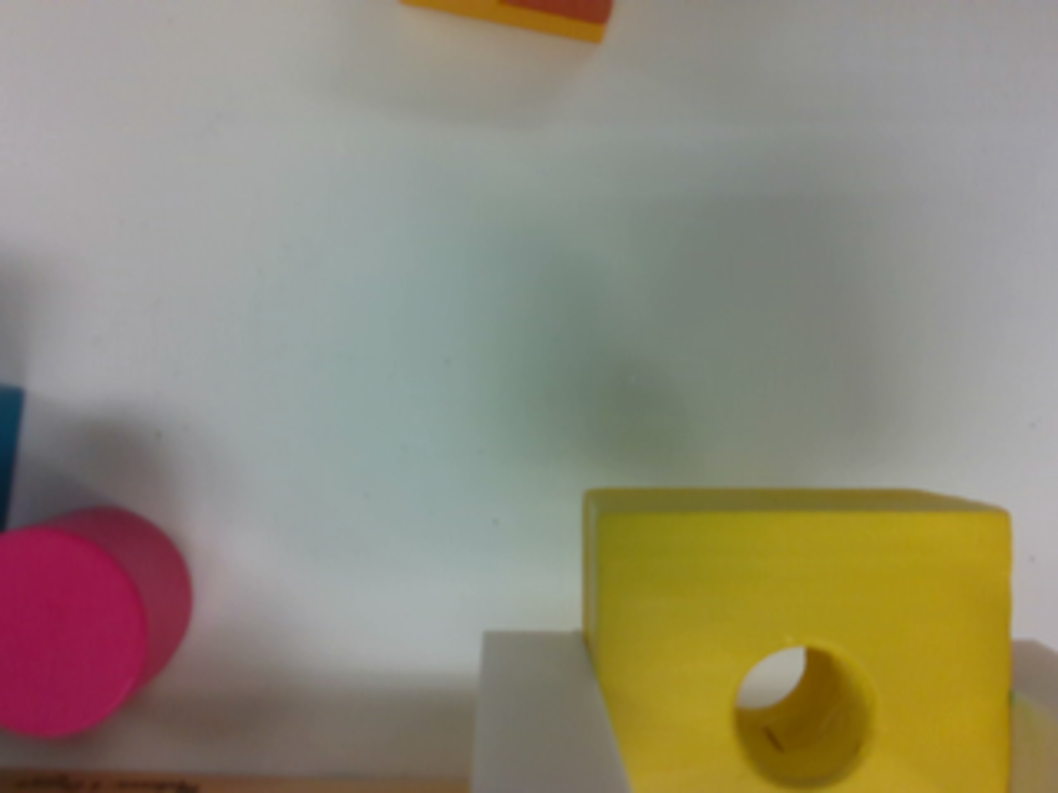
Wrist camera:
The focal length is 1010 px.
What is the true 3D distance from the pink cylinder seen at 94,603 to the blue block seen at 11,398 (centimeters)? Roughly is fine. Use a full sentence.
Measured point to point, the pink cylinder seen at 94,603 and the blue block seen at 11,398 are 5 cm apart.

